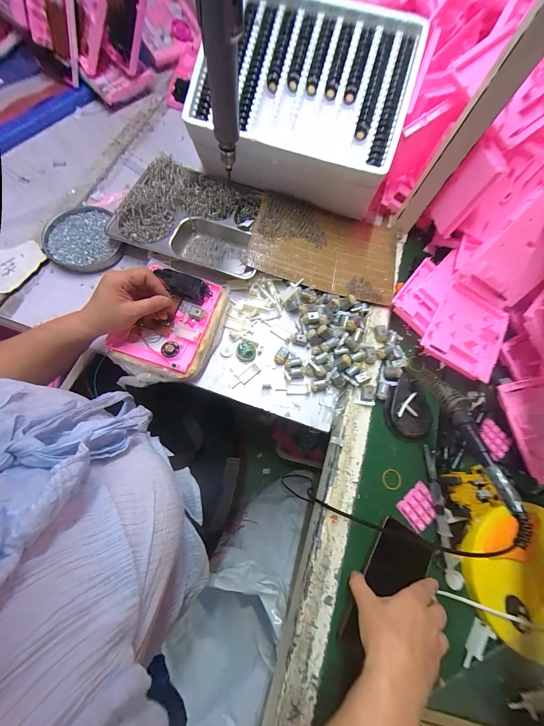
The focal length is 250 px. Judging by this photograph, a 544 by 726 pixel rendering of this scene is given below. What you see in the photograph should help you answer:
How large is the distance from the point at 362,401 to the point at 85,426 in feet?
1.23

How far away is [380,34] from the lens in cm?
41.6

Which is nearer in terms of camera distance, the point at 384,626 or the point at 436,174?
the point at 384,626

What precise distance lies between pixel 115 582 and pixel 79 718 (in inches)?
2.21

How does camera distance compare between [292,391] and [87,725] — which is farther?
[292,391]

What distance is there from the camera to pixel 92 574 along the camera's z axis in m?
0.16

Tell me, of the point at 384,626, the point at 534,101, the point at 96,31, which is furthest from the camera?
the point at 96,31

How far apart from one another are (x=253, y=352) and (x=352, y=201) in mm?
351

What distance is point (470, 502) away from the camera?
0.38 metres

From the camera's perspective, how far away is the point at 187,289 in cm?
40.9

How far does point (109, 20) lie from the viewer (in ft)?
1.67

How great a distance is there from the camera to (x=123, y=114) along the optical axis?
1.944ft

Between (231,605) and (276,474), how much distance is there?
40.9 cm

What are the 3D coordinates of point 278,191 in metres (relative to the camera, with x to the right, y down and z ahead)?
(0.014, -0.355, 0.520)

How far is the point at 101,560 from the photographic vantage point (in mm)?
173

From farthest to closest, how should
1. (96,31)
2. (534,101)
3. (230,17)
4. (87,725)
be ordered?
(96,31)
(534,101)
(230,17)
(87,725)

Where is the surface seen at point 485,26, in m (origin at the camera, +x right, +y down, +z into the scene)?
(0.419, -0.660, 0.494)

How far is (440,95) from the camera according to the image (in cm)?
43.2

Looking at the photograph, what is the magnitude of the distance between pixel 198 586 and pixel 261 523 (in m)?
0.43

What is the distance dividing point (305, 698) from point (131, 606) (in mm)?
312

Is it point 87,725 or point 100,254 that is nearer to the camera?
point 87,725

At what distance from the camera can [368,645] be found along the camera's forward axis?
262 mm

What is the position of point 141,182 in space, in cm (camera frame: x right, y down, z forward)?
(-24.6, -34.0, 47.5)
